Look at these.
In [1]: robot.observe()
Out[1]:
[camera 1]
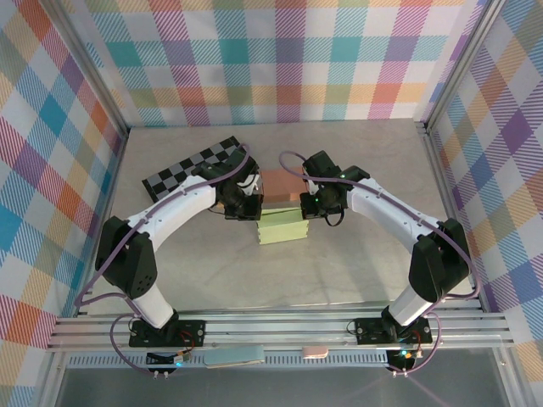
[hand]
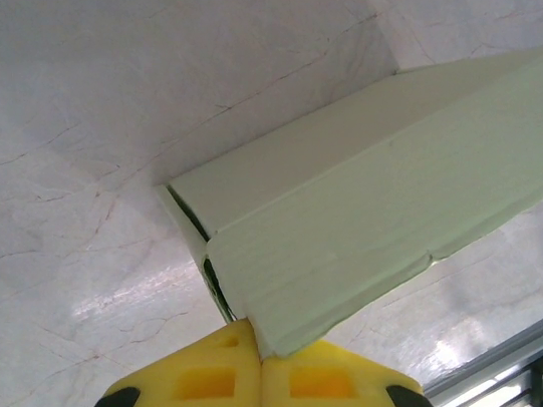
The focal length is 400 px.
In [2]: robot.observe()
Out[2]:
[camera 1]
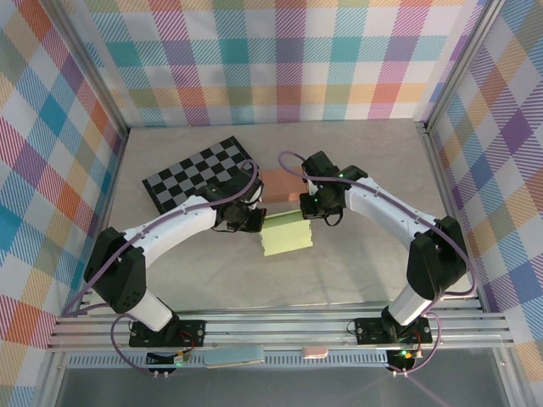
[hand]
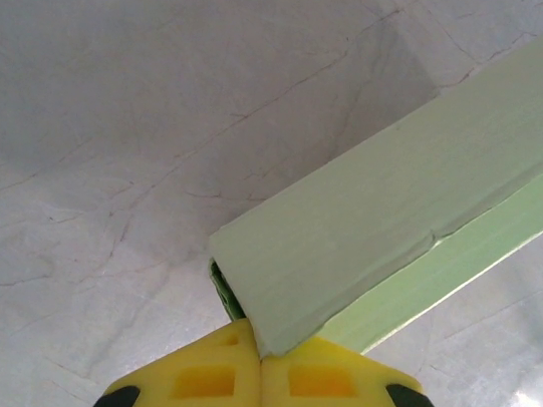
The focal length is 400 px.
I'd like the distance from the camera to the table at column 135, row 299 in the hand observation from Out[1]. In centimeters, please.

20.6 centimeters, roughly.

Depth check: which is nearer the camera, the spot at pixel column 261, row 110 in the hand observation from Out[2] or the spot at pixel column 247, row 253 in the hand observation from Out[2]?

The spot at pixel column 247, row 253 in the hand observation from Out[2], by the look of it.

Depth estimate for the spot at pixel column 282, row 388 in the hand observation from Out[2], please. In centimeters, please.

Looks like 6.3 centimeters.

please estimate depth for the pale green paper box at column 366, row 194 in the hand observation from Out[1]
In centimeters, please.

Roughly 9.8 centimeters from the viewpoint.

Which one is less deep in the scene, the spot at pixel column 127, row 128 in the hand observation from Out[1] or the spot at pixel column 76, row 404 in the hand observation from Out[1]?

It looks like the spot at pixel column 127, row 128 in the hand observation from Out[1] is nearer.

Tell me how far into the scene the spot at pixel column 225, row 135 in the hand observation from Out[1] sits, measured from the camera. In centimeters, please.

Around 20.0 centimeters.

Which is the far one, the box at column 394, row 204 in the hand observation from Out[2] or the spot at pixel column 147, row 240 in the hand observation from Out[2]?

The spot at pixel column 147, row 240 in the hand observation from Out[2], it's more distant.

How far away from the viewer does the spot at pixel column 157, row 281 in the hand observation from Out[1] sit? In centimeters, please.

Around 20.8 centimeters.

